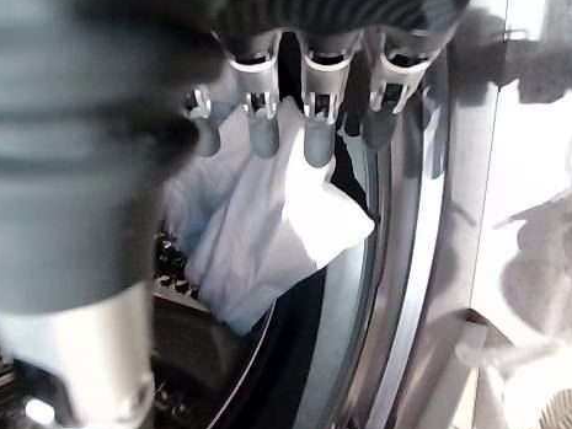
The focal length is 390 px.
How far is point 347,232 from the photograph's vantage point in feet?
0.870

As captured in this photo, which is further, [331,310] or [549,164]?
[549,164]

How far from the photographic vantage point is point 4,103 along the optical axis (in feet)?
0.158

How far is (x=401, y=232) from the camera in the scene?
0.324 metres

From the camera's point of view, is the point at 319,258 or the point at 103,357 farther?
the point at 319,258

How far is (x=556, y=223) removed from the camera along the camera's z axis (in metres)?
0.461

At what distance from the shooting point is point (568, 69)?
419 millimetres

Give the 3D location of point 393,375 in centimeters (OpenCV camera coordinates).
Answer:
(9.0, 13.5, 31.9)

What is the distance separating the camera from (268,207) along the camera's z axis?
9.79 inches

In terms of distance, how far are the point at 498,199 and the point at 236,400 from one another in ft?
1.218

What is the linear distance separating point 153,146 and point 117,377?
0.045m

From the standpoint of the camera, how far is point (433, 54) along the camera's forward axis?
0.111 m

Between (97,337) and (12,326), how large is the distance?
0.044 ft

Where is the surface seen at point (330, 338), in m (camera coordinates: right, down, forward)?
(0.033, 0.092, 0.281)

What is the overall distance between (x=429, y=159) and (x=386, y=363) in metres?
0.176

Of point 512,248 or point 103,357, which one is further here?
point 512,248

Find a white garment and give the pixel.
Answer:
(263, 224)

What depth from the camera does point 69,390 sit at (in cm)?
6.9
